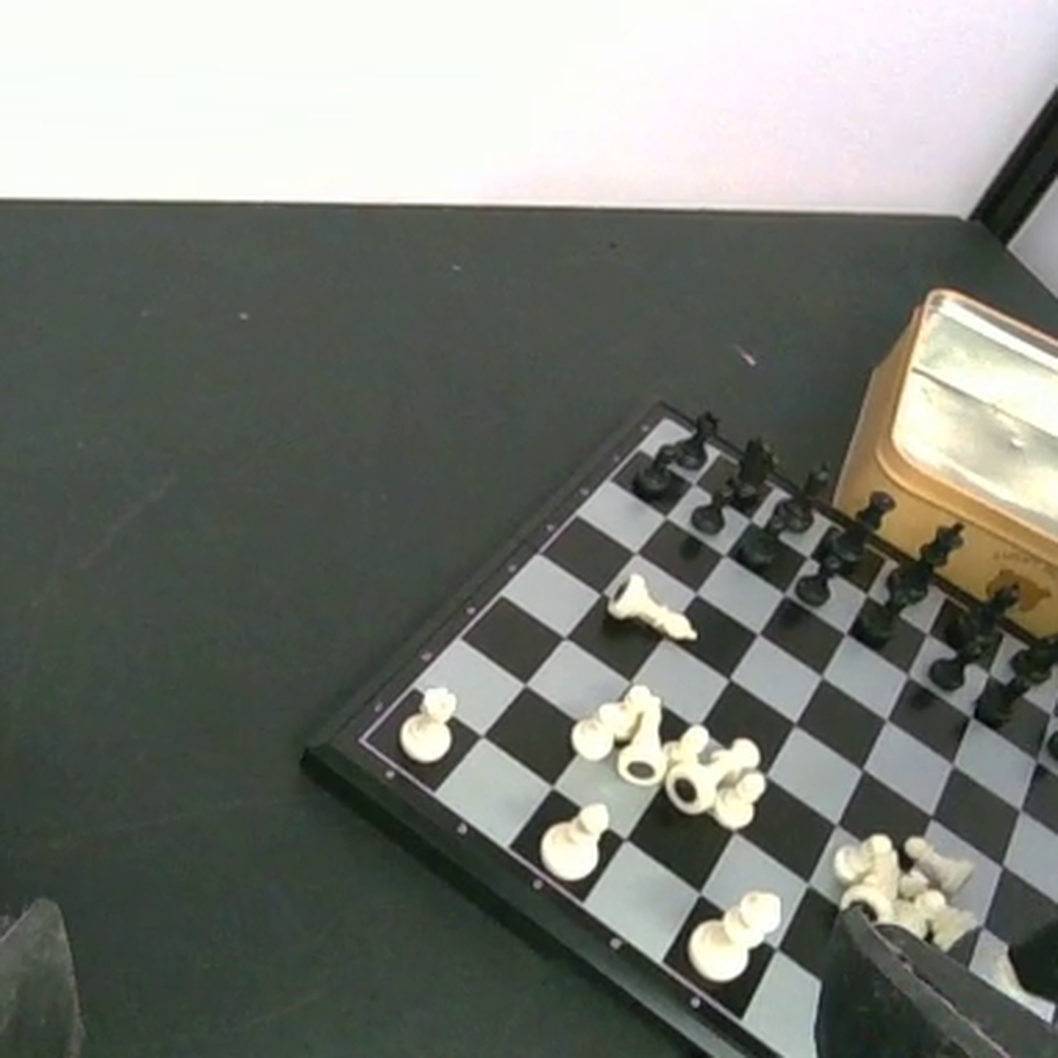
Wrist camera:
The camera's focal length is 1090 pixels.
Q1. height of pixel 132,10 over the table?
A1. 3.6 inches.

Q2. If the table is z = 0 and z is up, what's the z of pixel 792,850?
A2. 0.6 inches.

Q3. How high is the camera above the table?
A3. 13.5 inches.

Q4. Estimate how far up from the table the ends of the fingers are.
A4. 9.9 inches.

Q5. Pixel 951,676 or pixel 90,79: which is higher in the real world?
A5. Pixel 90,79.

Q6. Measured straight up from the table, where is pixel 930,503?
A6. 1.7 inches.

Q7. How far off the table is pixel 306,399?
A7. 0.0 inches.

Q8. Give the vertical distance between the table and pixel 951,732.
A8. 0.6 inches.

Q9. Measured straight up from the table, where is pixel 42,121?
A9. 1.2 inches.

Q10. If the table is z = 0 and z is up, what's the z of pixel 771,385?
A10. 0.0 inches.

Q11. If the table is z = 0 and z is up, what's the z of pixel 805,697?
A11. 0.6 inches.

